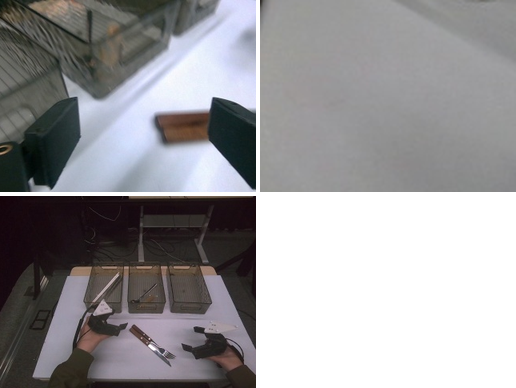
the point at (366, 152) observed depth (millimetres) ... 160
viewer distance to the point at (471, 66) (millimetres) ... 191
depth of the point at (352, 169) (millimetres) ... 155
the point at (355, 158) depth estimate (millimetres) ... 158
deeper of the point at (480, 141) and the point at (299, 59) ... point at (299, 59)
distance camera to the point at (504, 77) (millimetres) ... 185
